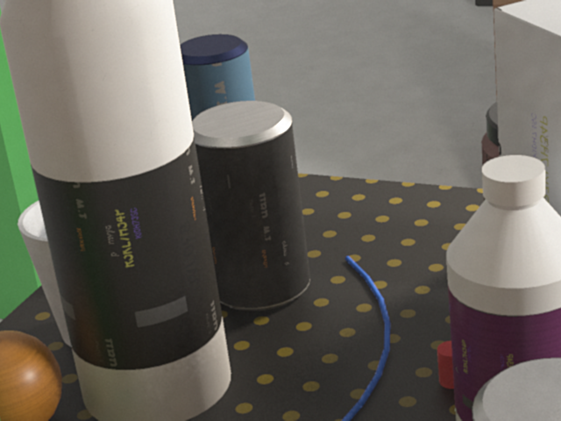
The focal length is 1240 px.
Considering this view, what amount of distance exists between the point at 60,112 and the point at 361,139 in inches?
77.84

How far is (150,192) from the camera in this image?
641mm

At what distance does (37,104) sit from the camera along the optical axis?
2.041 feet

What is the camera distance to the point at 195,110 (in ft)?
2.837

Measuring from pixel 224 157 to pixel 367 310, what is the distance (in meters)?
0.135

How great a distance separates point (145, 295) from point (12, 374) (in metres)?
0.086

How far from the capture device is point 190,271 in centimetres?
67.4

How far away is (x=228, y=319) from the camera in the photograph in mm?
796

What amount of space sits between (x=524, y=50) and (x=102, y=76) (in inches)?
8.33

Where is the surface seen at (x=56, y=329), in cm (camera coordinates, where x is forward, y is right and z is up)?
(80.9, -14.5, -7.7)

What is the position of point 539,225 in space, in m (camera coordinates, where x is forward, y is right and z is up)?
(0.593, 0.124, -0.007)

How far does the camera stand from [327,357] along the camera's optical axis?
0.744 m

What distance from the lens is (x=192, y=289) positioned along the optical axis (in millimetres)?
679

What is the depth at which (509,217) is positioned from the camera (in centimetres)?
59.3

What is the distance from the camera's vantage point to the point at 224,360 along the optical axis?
2.371ft

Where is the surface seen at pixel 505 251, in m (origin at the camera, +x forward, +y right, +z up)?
(0.591, 0.107, -0.019)

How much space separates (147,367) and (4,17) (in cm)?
20.2
